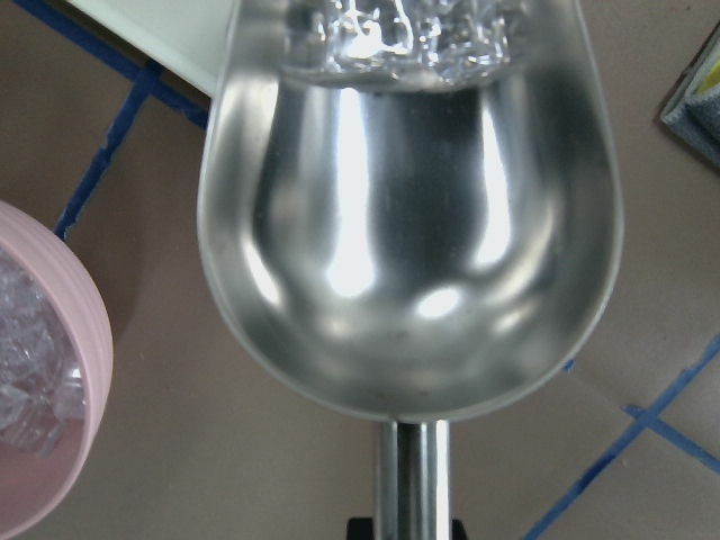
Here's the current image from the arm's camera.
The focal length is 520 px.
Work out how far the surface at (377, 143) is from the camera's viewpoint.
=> Close to 14.1 centimeters.
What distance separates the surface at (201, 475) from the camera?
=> 37.5 centimeters.
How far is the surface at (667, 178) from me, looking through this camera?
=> The camera is 32.2 centimeters from the surface at (667, 178).
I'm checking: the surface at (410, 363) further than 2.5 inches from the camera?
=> yes
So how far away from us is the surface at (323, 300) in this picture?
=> Approximately 12.5 centimeters.
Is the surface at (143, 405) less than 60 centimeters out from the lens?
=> yes
